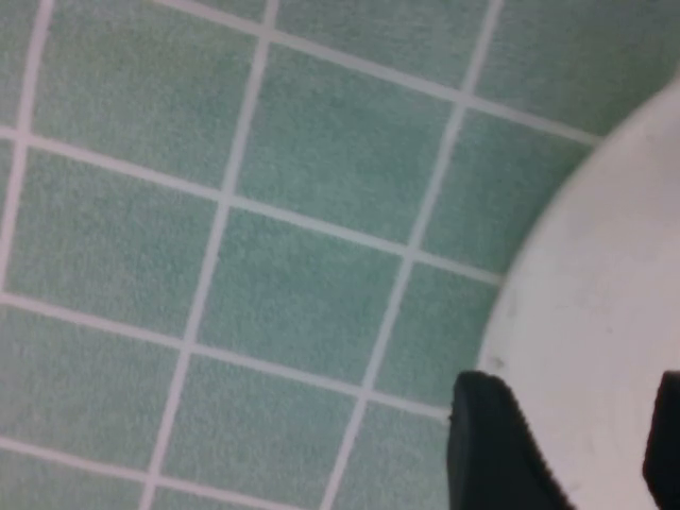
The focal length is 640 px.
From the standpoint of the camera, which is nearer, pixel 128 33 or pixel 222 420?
pixel 128 33

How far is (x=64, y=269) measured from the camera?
0.165 metres

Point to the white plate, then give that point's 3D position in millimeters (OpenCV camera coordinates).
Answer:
[606,267], at (68, 1, 169)

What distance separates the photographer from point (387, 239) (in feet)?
0.544

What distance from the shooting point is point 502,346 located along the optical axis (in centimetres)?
17.2

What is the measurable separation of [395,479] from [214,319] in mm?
68

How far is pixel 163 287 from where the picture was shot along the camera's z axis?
0.547 feet

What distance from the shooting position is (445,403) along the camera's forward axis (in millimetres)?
176

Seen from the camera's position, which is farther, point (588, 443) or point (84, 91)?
point (588, 443)

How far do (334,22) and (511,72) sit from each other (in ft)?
0.146

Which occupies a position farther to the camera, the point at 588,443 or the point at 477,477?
the point at 588,443

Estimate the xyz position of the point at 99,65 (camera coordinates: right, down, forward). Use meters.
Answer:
(-0.058, -0.047, 0.155)

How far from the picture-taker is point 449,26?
15.5cm

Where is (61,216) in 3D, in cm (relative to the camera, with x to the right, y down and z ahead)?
(-7.0, -1.1, 16.2)

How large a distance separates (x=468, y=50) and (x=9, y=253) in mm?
124

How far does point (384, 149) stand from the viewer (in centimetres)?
16.1

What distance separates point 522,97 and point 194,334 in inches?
4.03

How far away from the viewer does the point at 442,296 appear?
169 mm
